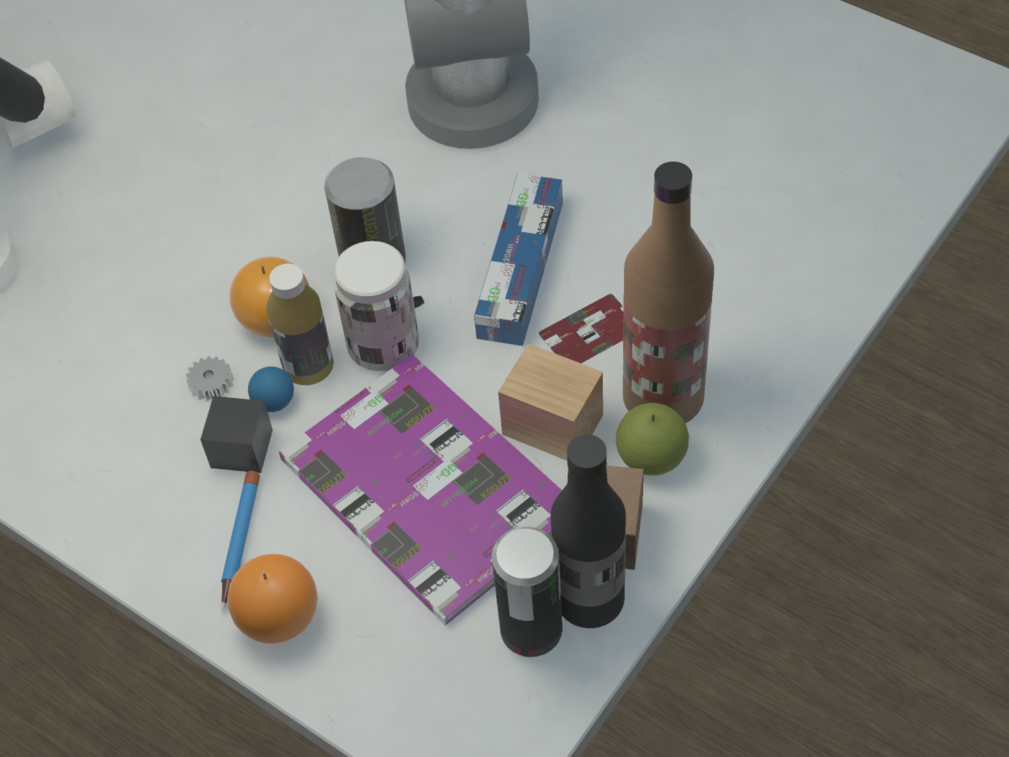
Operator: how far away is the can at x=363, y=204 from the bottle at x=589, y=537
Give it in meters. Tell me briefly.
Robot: The distance from the bottle at x=589, y=537 to the can at x=363, y=204 is 0.43 m.
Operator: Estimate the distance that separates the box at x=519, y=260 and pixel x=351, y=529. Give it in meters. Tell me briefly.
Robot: The straight-line distance between the box at x=519, y=260 and pixel x=351, y=529 is 0.32 m.
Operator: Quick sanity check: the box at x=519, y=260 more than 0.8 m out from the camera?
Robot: yes
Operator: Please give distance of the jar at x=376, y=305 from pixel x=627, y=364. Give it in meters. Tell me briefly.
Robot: Measured in 3D, the distance from the jar at x=376, y=305 to pixel x=627, y=364 is 0.23 m.
